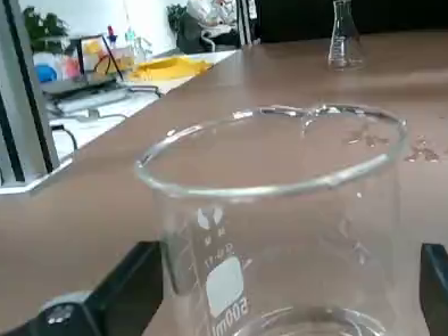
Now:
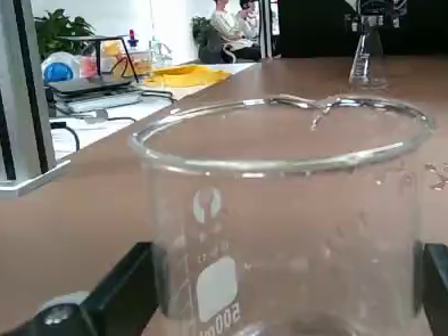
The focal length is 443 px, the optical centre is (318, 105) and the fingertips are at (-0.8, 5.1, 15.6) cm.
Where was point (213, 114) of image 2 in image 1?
[204, 129]
